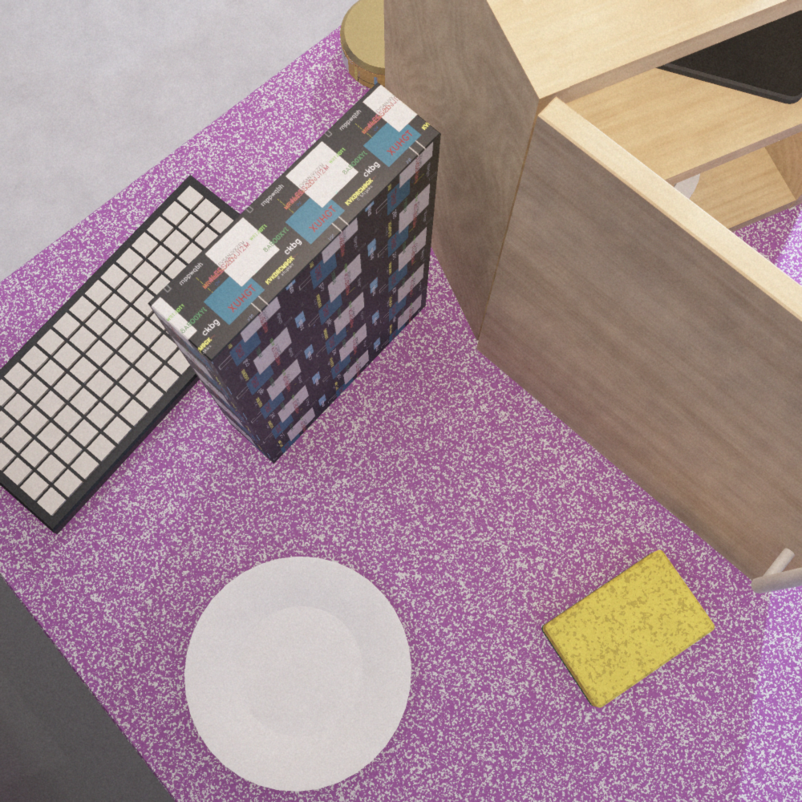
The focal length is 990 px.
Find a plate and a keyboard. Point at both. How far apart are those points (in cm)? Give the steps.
Plate: pixel (297, 674), depth ~ 77.3 cm
Keyboard: pixel (102, 366), depth ~ 82.5 cm
Gap in the image plane ~ 29.4 cm
Depth gap = 82.5 - 77.3 = 5.2 cm
Total distance = sqrt(gap in the image plane**2 + depth gap**2) = sqrt(29.4**2 + 5.2**2) = 29.9 cm
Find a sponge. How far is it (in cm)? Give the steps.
Pixel: (627, 629)
Edges: (567, 669), (687, 588)
Apparent size = sqrt((687 - 567)**2 + (669 - 588)**2) = 145 px
True size ~ 11.3 cm
Depth = focal length * true size / apparent size = 990 * 11.3 / 145 = 77.2 cm
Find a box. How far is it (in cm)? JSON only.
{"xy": [312, 274], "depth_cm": 57.0}
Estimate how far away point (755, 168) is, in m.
0.872
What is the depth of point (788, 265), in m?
0.867
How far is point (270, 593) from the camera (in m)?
0.782
